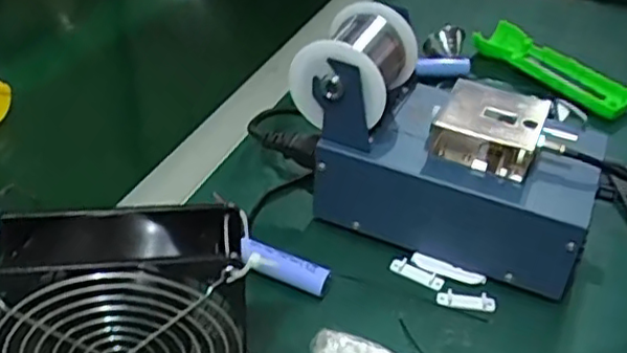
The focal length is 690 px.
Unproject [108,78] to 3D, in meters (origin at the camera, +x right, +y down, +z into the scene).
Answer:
(-0.341, -0.164, 1.148)

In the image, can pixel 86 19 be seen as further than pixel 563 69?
Yes

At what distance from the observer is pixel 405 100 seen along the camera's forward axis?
500mm

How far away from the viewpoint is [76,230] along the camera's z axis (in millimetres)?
325

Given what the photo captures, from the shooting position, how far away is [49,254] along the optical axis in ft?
1.062

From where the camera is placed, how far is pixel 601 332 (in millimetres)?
433

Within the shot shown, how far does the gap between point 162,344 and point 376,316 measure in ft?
0.499

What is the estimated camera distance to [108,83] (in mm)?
1151

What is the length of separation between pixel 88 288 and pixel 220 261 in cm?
5.9

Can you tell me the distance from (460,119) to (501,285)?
11.3 centimetres

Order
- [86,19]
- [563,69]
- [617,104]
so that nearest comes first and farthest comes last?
[617,104]
[563,69]
[86,19]

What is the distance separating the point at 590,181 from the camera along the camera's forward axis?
425mm

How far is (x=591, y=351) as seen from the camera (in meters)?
0.421

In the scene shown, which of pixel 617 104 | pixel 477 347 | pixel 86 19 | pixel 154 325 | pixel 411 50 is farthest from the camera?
pixel 86 19

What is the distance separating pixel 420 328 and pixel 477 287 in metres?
0.056

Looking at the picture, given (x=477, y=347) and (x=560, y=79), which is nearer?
(x=477, y=347)

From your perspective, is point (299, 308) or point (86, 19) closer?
point (299, 308)

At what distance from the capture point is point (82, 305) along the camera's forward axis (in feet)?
1.006

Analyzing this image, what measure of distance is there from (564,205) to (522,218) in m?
0.026

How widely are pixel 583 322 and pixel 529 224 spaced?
7.7 cm

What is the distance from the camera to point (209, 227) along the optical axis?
0.334 m

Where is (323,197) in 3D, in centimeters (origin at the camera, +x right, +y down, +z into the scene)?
(0.7, 1.5, 47.9)

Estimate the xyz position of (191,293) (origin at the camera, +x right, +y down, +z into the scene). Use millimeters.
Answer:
(-55, 53, 310)
